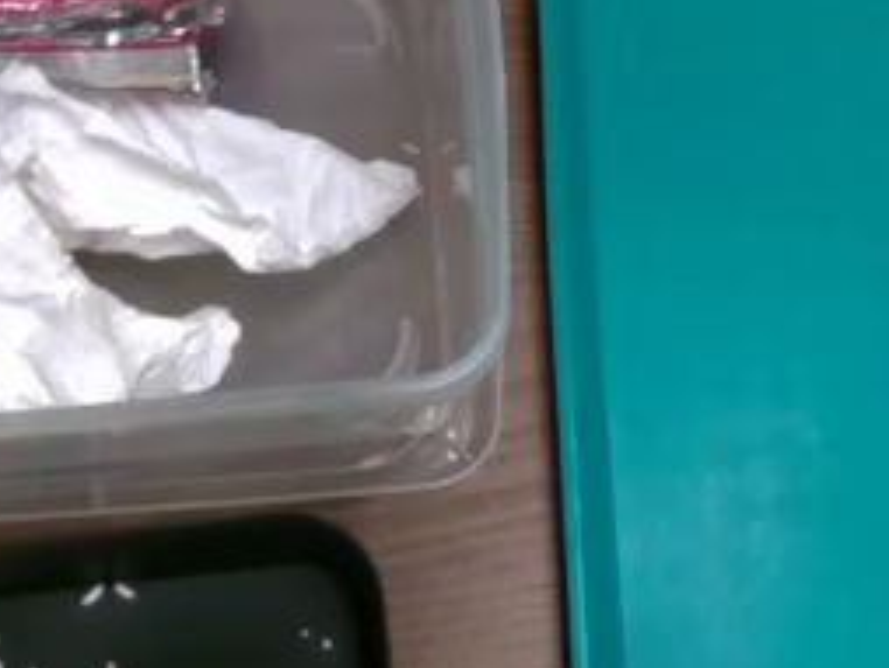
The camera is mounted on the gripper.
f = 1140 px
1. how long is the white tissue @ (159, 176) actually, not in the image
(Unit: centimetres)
9.8 cm
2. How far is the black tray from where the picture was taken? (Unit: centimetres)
32.3 cm
